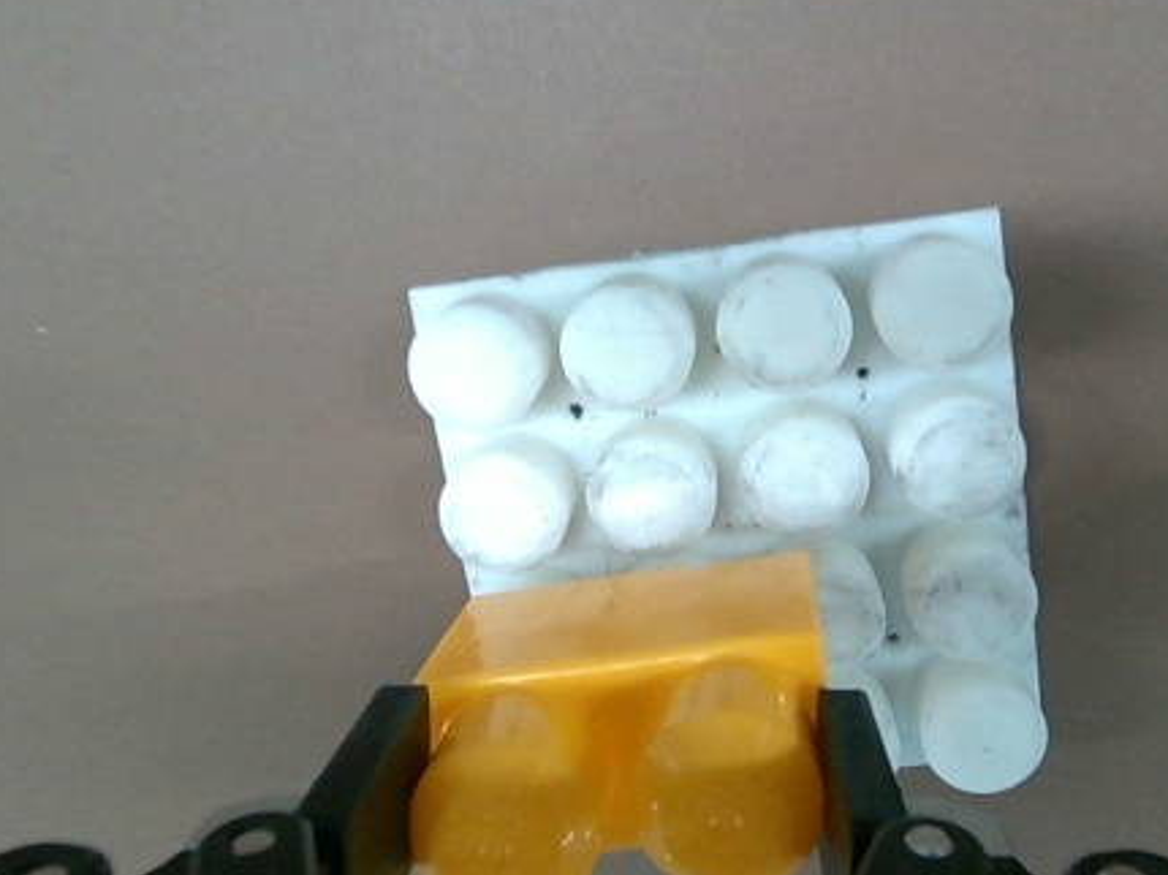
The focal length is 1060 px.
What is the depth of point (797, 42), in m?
0.216
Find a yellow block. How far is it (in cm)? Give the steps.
Position in the image: (615, 710)
Endpoints: (432, 760), (810, 718)
Span in pixels = √((810 − 432)² + (760 − 718)²) = 380 px
Real span ≈ 5.4 cm
Distance = focal length × real span / span in pixels = 1060 × 5.4 / 380 = 15.1 cm
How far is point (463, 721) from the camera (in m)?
0.154
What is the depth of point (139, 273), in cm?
23.2
